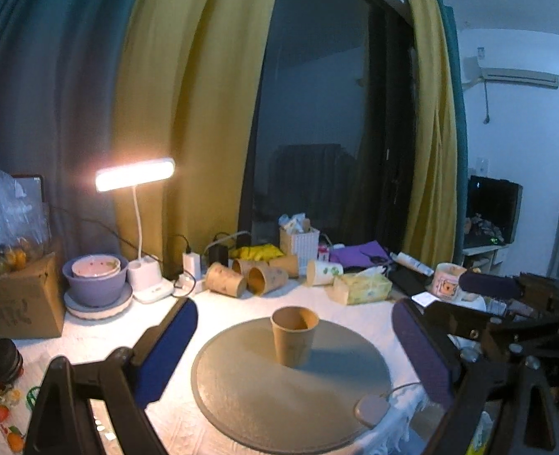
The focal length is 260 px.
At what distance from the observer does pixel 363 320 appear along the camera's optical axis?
49.5 centimetres

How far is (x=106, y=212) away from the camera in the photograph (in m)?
0.487

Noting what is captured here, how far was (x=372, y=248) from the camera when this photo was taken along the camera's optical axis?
0.829 metres

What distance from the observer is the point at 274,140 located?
0.841 meters

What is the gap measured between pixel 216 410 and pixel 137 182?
15.43 inches

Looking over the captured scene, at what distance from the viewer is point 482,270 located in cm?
123.8

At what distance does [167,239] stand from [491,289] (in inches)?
25.66

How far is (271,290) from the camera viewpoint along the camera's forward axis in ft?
1.986

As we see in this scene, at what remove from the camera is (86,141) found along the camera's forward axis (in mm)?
415

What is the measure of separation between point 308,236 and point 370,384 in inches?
19.08

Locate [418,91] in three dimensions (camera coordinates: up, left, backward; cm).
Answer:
(72.0, -72.0, -105.1)

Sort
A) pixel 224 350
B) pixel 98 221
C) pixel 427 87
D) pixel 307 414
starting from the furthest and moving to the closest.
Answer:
1. pixel 427 87
2. pixel 98 221
3. pixel 224 350
4. pixel 307 414

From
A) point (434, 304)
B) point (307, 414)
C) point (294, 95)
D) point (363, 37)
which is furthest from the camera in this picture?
point (363, 37)

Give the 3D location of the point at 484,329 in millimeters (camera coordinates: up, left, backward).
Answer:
(-54, -108, -94)

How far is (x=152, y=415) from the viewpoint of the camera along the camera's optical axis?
9.01 inches

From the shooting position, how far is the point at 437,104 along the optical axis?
3.354 ft

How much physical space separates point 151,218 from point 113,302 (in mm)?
214

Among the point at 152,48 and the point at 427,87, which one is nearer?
the point at 152,48

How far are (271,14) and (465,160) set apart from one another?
1157mm

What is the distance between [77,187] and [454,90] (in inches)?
67.11

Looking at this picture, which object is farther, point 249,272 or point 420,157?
point 420,157

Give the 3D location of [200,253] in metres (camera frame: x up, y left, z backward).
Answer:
(-0.071, 0.215, -0.666)

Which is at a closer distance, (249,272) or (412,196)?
(249,272)
